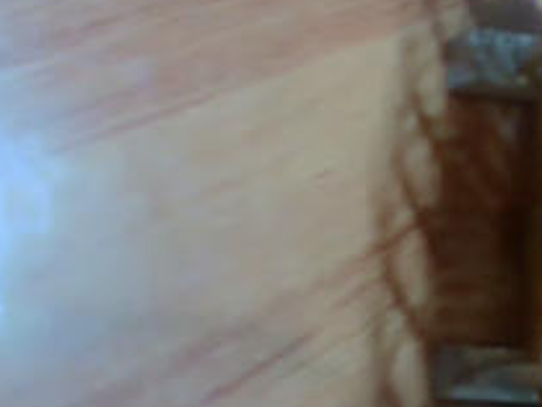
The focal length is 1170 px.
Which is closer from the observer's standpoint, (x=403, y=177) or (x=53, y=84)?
(x=53, y=84)

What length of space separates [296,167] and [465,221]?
66 millimetres

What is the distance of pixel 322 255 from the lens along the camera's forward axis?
16.05 inches

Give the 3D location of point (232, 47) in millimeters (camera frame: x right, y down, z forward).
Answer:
(-13, -52, 408)

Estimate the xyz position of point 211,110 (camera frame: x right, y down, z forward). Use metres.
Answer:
(-0.020, -0.031, 0.404)

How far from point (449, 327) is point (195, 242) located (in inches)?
3.80

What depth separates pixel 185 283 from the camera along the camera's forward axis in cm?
39.5

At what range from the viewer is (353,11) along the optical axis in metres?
0.420

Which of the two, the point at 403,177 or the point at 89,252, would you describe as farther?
the point at 403,177

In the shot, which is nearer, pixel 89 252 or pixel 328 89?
pixel 89 252

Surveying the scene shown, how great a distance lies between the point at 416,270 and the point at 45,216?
129 millimetres

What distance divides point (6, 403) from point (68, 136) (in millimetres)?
88

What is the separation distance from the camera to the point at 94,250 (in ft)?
1.276

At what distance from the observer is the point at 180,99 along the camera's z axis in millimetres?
401

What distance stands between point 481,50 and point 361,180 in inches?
2.41

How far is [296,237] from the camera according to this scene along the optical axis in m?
0.406

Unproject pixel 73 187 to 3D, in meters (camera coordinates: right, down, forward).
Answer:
(-0.064, -0.005, 0.390)

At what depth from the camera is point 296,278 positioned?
404 millimetres

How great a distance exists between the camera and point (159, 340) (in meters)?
0.390

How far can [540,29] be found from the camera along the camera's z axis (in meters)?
0.437
